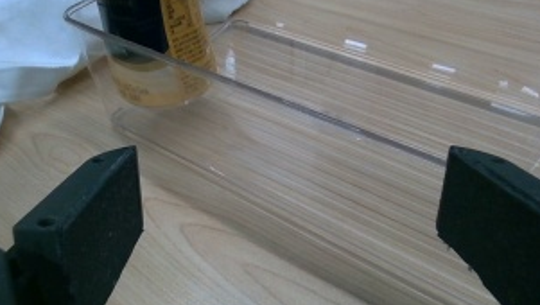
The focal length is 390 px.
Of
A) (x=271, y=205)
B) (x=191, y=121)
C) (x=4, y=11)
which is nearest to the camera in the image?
(x=271, y=205)

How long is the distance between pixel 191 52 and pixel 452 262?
0.550 feet

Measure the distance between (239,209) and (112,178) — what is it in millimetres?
133

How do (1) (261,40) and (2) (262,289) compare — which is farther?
(1) (261,40)

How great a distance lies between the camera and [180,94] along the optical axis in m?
0.204

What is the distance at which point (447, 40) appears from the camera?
1.047 ft

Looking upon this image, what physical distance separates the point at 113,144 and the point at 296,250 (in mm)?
132

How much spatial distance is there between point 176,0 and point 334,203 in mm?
132

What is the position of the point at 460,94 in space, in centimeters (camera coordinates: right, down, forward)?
(13.1, -4.1, 27.3)

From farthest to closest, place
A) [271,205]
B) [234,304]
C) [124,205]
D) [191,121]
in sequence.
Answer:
[191,121], [271,205], [234,304], [124,205]

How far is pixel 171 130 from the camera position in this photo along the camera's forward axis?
250 millimetres

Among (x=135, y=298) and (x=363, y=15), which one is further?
(x=363, y=15)

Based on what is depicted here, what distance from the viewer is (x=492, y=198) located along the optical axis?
8.1cm

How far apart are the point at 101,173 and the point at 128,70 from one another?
138 mm

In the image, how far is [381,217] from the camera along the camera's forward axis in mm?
206

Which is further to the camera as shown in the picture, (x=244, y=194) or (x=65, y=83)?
(x=65, y=83)

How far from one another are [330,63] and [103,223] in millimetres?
250

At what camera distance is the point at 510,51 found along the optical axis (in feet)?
1.010

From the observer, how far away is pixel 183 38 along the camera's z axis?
7.87 inches

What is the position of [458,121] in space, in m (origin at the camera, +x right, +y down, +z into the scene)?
(0.121, -0.020, 0.255)

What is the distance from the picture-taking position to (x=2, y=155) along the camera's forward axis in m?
0.234

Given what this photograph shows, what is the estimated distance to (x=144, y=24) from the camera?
18.5 cm

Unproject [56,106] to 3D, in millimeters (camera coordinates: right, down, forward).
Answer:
(-149, -32, 265)
